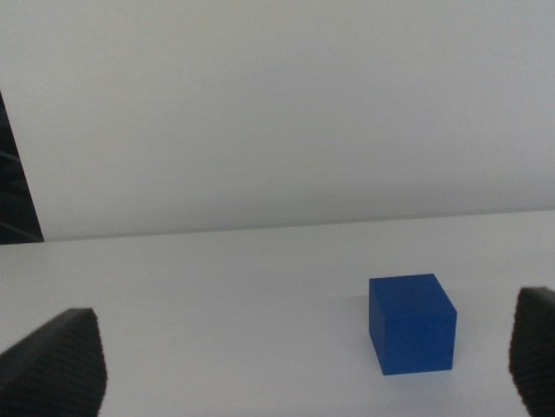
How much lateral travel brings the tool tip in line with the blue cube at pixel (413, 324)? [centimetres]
Close to 8.2 centimetres right.
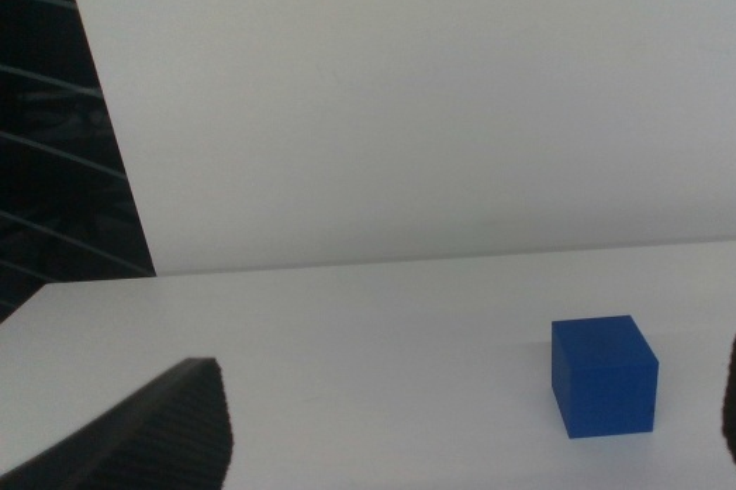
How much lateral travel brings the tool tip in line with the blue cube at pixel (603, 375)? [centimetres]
Close to 8.0 centimetres right.
